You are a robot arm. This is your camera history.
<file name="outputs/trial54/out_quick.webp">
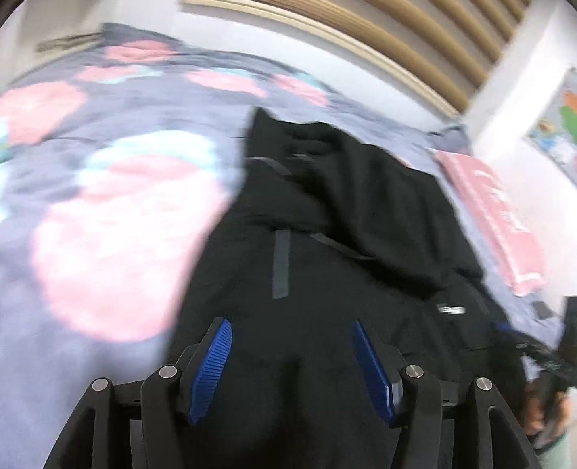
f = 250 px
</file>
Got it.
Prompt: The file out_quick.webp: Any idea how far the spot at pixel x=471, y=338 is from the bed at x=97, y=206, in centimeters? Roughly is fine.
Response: about 48 cm

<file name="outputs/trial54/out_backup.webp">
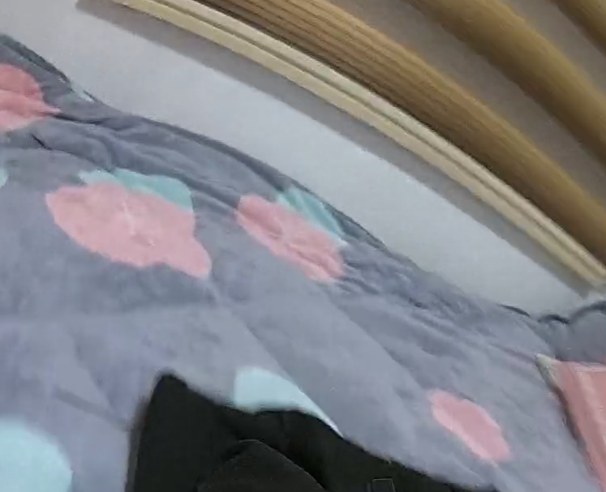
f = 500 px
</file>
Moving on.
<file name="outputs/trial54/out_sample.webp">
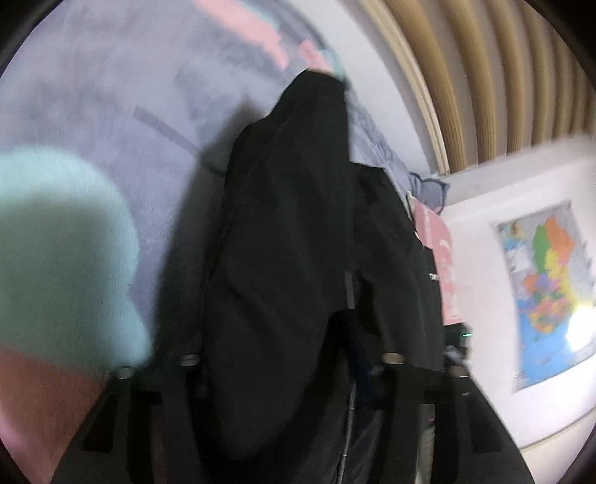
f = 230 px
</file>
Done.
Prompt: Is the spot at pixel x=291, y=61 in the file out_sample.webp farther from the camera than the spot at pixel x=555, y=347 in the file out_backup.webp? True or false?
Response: false

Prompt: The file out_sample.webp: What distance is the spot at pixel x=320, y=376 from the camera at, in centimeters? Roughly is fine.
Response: about 9 cm

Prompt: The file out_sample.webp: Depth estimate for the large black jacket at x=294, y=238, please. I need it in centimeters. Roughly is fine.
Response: about 10 cm

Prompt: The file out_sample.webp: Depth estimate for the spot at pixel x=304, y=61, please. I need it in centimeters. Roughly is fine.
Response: about 34 cm

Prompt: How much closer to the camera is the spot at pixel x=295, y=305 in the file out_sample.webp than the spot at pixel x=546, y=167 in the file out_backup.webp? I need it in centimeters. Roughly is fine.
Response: 93 cm

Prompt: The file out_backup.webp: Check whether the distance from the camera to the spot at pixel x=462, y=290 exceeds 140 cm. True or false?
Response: false

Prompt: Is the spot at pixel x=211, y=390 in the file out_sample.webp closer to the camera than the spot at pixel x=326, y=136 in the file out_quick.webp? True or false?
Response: true

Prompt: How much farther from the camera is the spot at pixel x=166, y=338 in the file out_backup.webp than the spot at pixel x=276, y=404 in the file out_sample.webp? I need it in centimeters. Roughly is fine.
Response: 42 cm

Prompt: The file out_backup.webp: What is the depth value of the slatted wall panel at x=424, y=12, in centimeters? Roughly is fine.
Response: about 87 cm

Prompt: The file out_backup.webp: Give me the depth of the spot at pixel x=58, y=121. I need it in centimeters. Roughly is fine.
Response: about 79 cm

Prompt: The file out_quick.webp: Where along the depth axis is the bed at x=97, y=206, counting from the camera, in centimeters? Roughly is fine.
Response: about 19 cm

